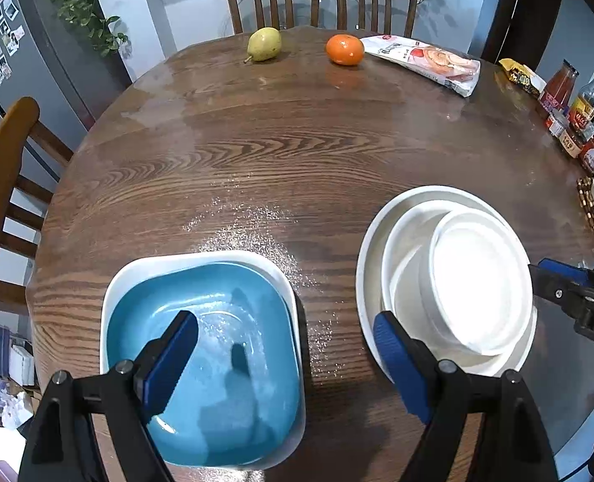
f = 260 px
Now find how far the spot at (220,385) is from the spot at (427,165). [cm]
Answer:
27.2
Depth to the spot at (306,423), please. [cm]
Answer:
14.0
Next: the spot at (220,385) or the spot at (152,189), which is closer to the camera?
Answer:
spot at (220,385)
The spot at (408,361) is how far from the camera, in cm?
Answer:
7.8
